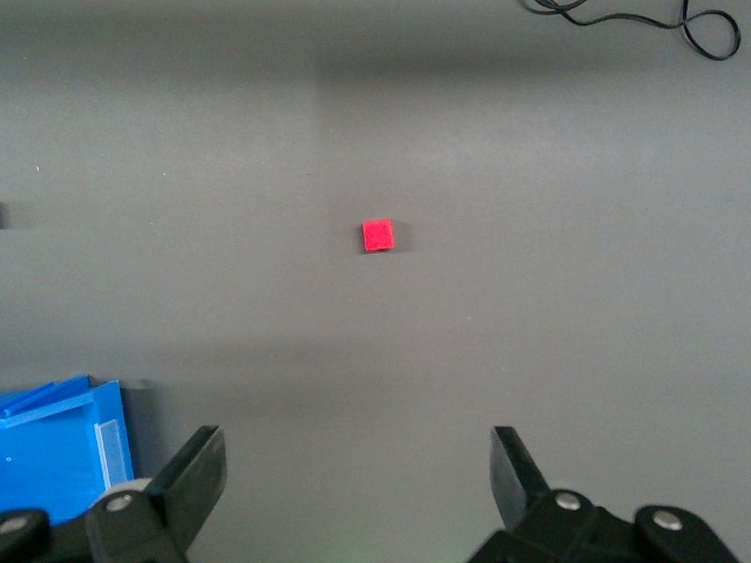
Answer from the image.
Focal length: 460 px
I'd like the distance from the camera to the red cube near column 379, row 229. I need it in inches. 22.6 inches
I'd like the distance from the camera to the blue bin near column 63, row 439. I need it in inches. 26.4 inches
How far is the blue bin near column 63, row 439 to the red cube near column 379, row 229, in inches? 22.3 inches
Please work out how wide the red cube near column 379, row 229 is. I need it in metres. 0.036 metres
